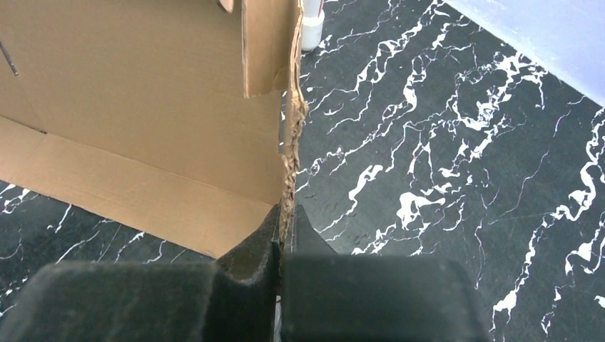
Query: Robot, how far are your fingertips from the cardboard at (139,139), in centimetres? Digits only.
Result: 18.1
Query: What's the camera depth reading for the white plastic pipe, in centimetres? Digits only.
Result: 33.2
Query: My fingers vs the white plastic pipe: how far apart, left to right, in centimetres?
Result: 2.3 to the right
